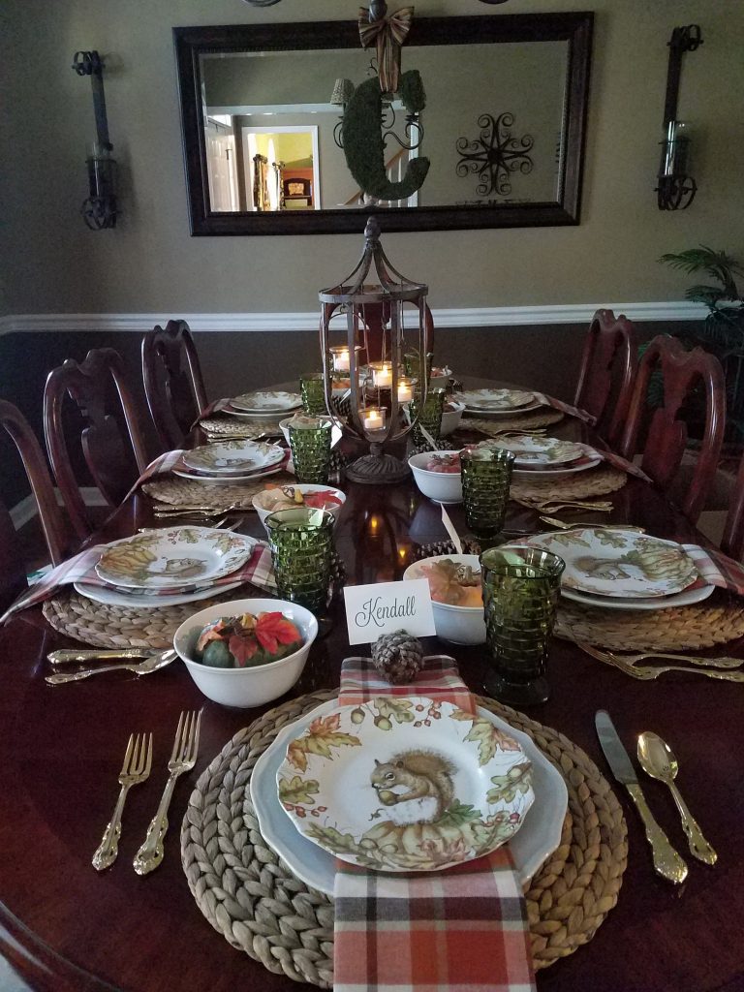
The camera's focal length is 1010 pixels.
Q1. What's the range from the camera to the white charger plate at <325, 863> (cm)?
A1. 85.7 cm

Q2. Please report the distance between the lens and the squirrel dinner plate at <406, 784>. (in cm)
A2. 92.9 cm

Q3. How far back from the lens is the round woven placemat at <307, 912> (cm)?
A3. 82.5 cm

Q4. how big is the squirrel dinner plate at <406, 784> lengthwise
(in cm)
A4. 23.3 cm

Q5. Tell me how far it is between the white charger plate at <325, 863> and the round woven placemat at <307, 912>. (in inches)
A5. 1.8 in

